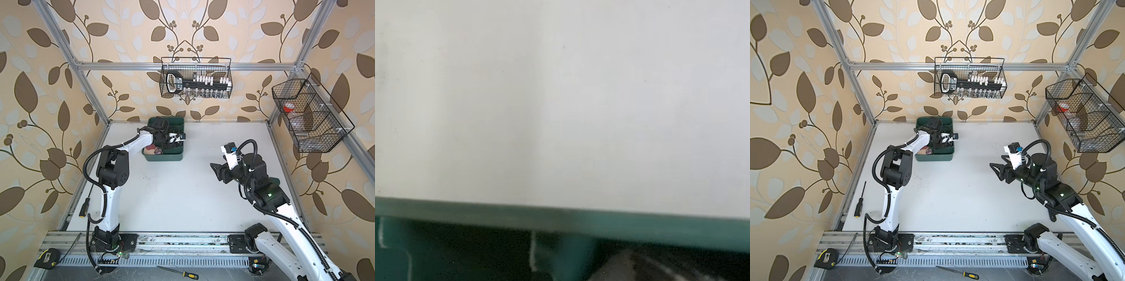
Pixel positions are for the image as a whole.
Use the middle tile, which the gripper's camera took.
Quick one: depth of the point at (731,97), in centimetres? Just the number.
14.8
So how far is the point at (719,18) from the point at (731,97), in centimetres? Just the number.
3.0
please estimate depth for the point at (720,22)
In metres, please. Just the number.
0.156
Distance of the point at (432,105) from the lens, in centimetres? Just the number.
24.5
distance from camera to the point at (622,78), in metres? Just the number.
0.177
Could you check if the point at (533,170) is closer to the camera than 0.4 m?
yes
